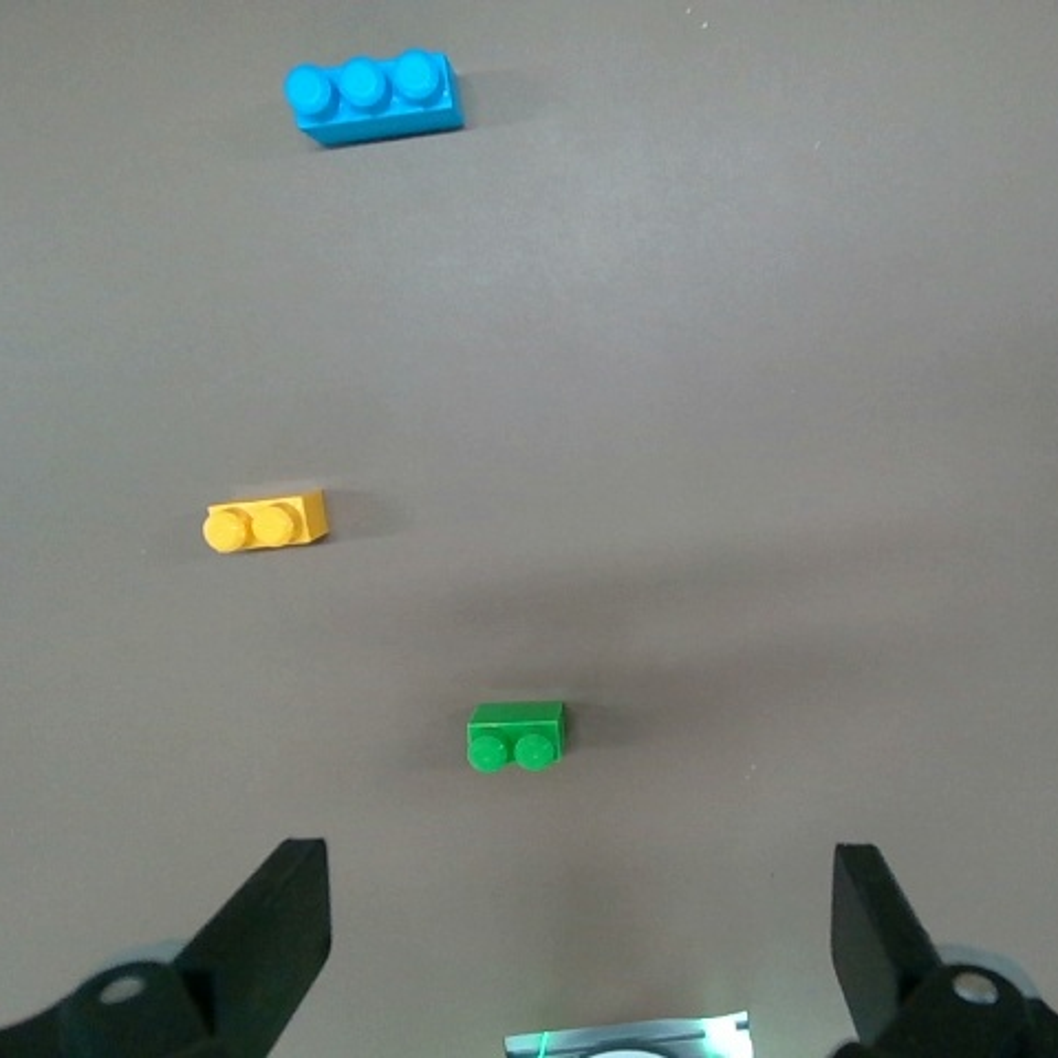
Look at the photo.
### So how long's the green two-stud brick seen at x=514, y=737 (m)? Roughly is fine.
I make the green two-stud brick seen at x=514, y=737 about 0.06 m.

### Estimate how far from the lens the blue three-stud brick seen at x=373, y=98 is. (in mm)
497 mm from the camera.

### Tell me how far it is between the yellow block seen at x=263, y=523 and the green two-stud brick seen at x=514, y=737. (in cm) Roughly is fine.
Roughly 21 cm.

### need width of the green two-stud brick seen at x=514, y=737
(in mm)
Approximately 44 mm.

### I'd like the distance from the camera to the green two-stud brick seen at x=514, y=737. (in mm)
I'd say 578 mm.

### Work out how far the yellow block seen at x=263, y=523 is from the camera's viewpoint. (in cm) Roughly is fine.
About 54 cm from the camera.

